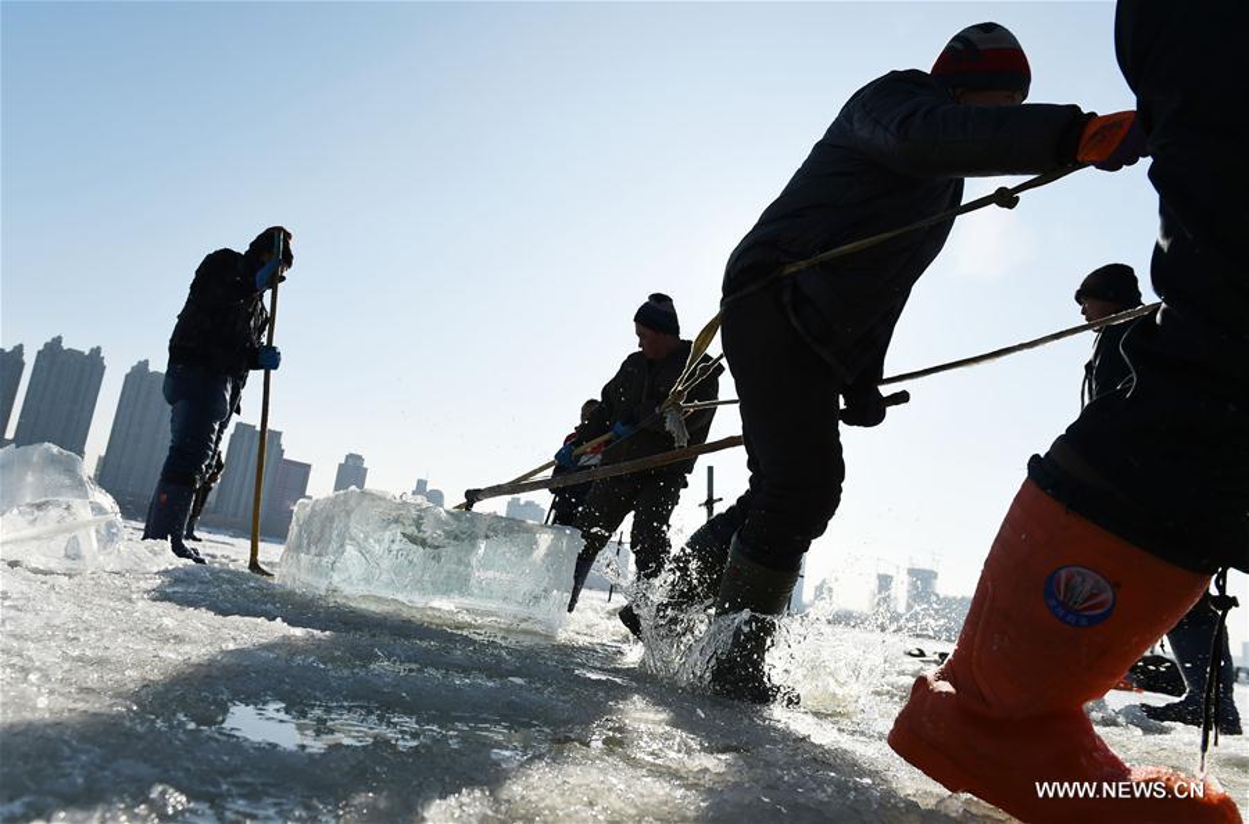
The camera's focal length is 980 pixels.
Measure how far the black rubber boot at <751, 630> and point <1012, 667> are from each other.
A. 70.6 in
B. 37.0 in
B. 37.0 in
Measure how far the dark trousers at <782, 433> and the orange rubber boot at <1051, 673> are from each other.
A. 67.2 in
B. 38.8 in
B. 38.8 in
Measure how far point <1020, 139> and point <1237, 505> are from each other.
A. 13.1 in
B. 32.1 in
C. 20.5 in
B. 32.1 in
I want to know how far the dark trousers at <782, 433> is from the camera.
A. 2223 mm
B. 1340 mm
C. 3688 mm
A. 2223 mm
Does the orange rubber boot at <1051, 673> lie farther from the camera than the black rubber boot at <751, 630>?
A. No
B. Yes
A. No
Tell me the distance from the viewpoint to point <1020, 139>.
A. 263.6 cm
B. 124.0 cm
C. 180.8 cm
C. 180.8 cm
